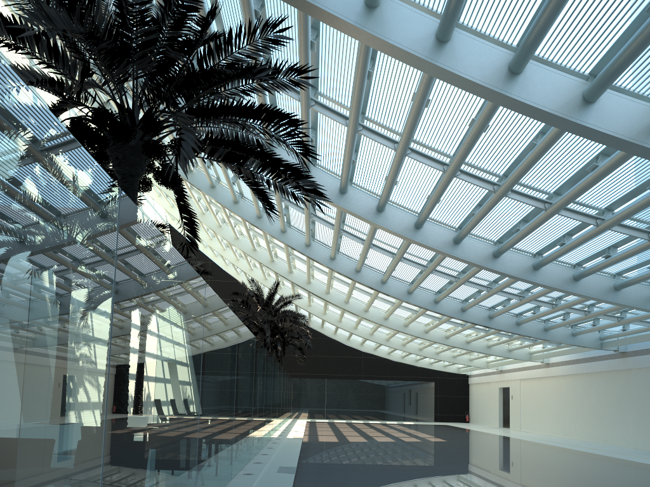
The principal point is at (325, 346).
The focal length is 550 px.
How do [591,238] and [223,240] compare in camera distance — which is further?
[223,240]

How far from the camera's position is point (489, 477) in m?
10.5

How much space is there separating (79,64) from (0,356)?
550cm

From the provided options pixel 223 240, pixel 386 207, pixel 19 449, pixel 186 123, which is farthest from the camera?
pixel 223 240

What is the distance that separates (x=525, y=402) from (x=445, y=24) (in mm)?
23689

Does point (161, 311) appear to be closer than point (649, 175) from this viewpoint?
Yes

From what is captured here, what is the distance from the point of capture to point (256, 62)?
703 centimetres

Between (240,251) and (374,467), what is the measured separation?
62.2ft

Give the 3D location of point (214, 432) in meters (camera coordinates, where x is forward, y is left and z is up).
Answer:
(7.19, 1.44, -1.12)

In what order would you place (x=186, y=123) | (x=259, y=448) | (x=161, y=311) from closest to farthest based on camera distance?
1. (x=161, y=311)
2. (x=186, y=123)
3. (x=259, y=448)

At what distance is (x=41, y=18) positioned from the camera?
16.0ft

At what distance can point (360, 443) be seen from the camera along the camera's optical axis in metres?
17.7

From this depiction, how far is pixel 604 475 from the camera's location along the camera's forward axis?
11251 mm

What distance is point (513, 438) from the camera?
22.5 meters

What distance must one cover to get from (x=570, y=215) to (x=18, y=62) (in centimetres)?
1802

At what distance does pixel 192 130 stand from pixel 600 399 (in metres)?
19.1

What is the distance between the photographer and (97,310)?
10.5 feet

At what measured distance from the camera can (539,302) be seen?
1583cm

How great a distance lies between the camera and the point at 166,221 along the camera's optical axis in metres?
37.4

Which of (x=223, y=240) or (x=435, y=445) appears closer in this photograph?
(x=435, y=445)

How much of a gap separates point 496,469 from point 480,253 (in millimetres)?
4845

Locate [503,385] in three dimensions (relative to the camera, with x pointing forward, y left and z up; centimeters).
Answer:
(3075, -989, -216)

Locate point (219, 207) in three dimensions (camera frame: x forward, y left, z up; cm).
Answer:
(2204, 418, 555)
